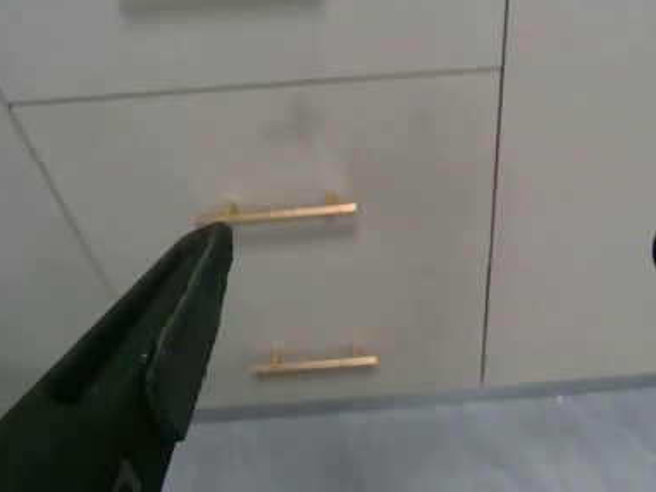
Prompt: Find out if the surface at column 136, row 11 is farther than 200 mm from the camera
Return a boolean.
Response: True

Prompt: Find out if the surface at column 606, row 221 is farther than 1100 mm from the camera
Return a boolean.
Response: False

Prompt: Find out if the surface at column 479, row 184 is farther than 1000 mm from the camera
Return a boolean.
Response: False

